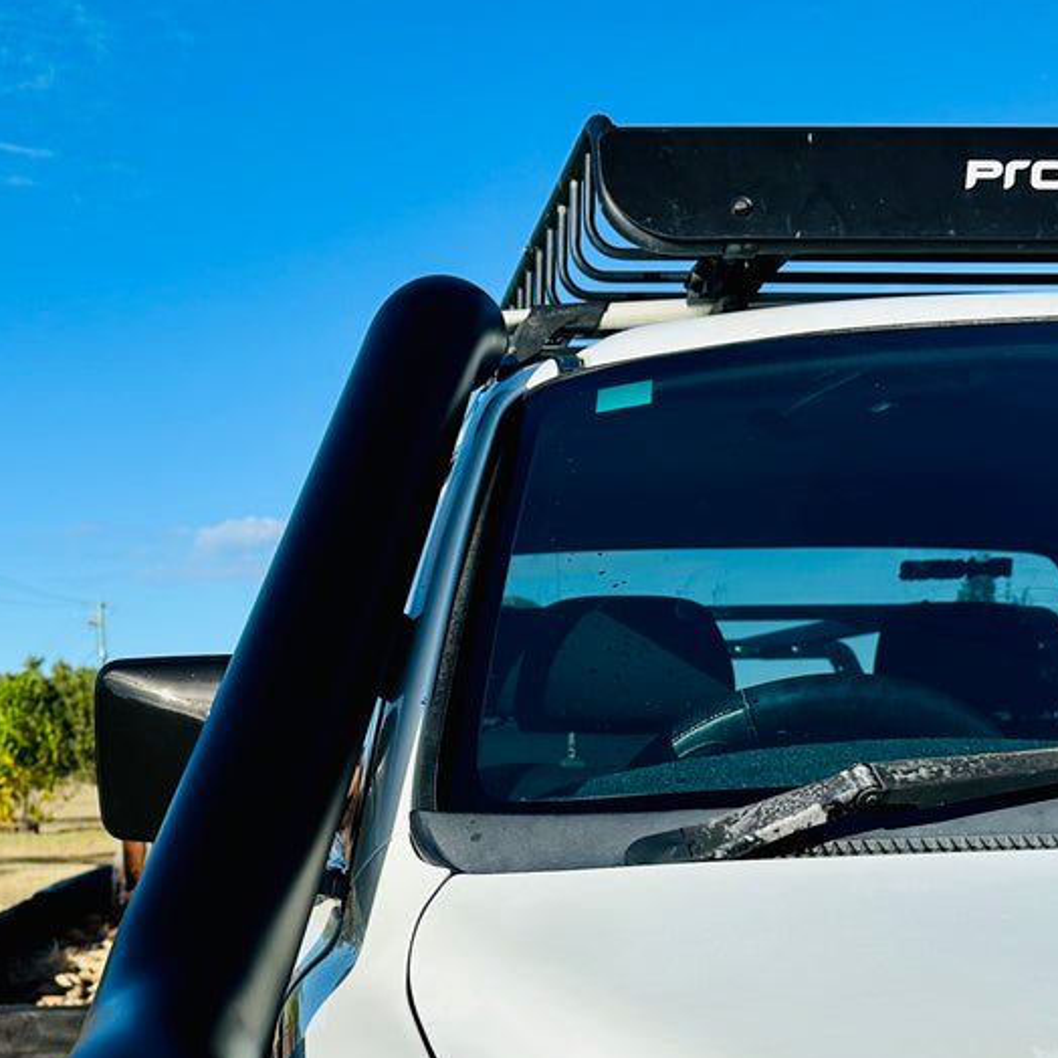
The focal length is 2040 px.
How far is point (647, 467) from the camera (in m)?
2.27
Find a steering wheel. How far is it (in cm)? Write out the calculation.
Location: (828, 715)
Endpoints: (675, 725), (1000, 725)
Size in the image = 1000 - 675 = 325 px
Physical size ~ 33.7 cm
Distance from the camera = focal length * physical size / size in the image = 2040 * 33.7 / 325 = 211.5 cm
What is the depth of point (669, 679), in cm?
218.0
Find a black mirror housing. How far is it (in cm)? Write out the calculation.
Location: (148, 735)
Endpoints: (116, 836), (174, 655)
Size in the image = sqrt((174 - 116)**2 + (836 - 655)**2) = 190 px
Physical size ~ 20.5 cm
Distance from the camera = focal length * physical size / size in the image = 2040 * 20.5 / 190 = 220.1 cm
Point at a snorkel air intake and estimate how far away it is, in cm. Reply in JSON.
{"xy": [249, 887], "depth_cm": 150.5}
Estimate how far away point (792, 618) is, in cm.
237.2
